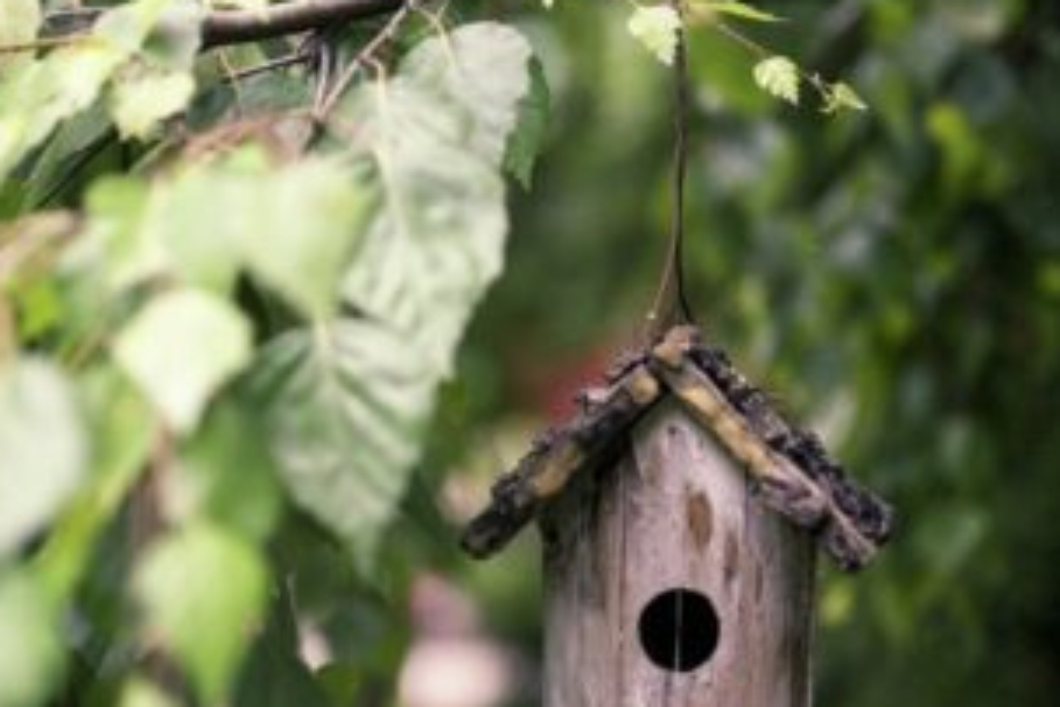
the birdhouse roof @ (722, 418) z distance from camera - 1.41m
